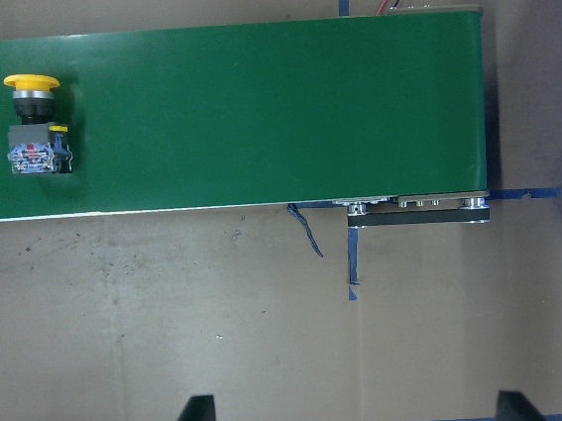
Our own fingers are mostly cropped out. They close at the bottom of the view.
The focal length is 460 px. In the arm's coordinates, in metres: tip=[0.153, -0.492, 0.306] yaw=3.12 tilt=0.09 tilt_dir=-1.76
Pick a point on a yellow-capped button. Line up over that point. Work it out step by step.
Yellow-capped button: pixel (21, 81)
Spot straight below the gripper: (327, 288)
Gap right in the image: about -0.246 m
Gap up in the image: about 0.185 m
Image right, in the arm's axes = (cos(yaw), sin(yaw)) = (cos(3.12), sin(3.12)) = (-1.000, 0.022)
Image up, in the arm's axes = (-sin(yaw), cos(yaw)) = (-0.022, -1.000)
Move = gap right * image right + gap up * image up = -0.246 * (-1.000, 0.022) + 0.185 * (-0.022, -1.000) = (0.242, -0.190) m
New position = tip + move = (0.153, -0.492) + (0.242, -0.190) = (0.395, -0.682) m
Distance to move = sqrt(0.242^2 + (-0.190)^2) = 0.308 m
Lined up before the move (within 0.02 m)? 0.308 >= 0.02, so no
